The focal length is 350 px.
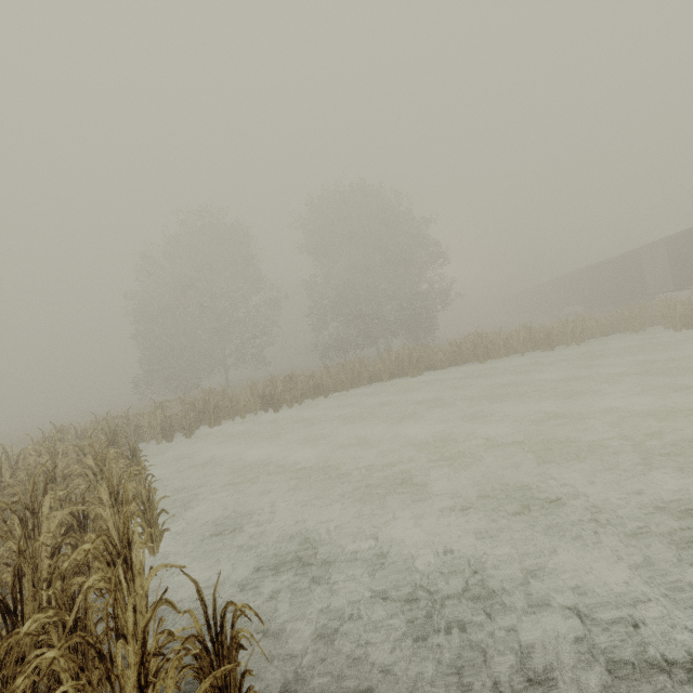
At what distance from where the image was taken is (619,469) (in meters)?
6.14

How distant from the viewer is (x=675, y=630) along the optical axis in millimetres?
3027

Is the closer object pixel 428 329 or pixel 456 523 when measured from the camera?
pixel 456 523

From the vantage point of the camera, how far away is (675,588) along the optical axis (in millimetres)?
3459

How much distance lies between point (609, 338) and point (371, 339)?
1707 centimetres

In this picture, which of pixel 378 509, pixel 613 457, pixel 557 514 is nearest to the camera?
pixel 557 514

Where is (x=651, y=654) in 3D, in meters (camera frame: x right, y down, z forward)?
(2.52, 2.54, 2.86)

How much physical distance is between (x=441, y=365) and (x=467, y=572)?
17928 millimetres

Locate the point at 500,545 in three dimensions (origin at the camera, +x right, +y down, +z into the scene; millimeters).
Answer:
(2056, 2648, 4617)

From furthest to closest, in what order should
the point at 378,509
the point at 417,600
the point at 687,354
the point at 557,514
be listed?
the point at 687,354
the point at 378,509
the point at 557,514
the point at 417,600

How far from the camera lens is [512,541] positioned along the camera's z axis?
4.65 metres

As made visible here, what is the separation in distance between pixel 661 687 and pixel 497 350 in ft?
66.3

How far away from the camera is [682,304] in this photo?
18109mm

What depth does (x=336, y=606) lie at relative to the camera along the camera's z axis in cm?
400

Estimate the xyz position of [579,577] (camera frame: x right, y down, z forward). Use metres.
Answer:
(2.57, 2.55, 3.82)

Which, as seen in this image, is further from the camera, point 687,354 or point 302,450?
point 687,354

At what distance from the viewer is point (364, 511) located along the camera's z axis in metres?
6.24

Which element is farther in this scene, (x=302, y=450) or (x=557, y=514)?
(x=302, y=450)

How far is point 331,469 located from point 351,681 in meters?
5.77

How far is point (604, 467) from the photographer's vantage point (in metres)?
6.32

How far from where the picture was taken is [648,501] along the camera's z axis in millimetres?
5004

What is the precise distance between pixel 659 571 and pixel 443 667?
2619mm
